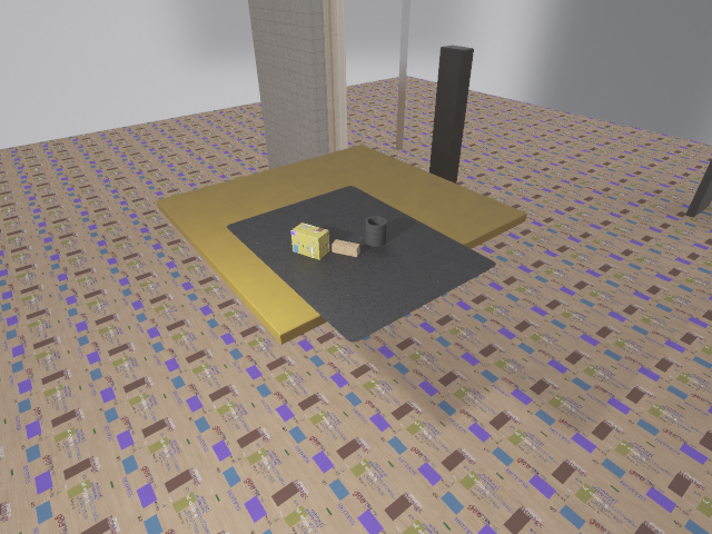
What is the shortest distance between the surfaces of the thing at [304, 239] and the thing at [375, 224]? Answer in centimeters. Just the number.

9.9

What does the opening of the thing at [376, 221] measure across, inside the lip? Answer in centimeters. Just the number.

4.4

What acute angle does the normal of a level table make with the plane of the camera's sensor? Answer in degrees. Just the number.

34

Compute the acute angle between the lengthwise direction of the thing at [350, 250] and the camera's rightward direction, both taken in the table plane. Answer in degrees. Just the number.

21

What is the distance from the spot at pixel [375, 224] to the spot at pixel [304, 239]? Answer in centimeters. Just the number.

19.6

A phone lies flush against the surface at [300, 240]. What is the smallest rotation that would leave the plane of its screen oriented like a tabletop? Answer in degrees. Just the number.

89

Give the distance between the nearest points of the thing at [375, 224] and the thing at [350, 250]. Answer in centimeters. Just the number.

4.0

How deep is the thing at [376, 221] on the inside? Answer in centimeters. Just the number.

5.7

